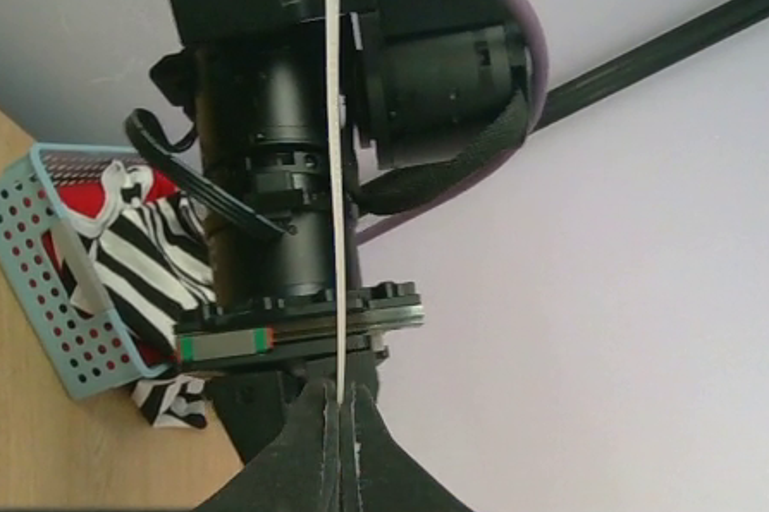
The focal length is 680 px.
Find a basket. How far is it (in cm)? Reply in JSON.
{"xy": [93, 356], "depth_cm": 56.0}
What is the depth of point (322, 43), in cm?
25.5
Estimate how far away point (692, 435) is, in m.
0.664
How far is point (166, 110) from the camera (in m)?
0.772
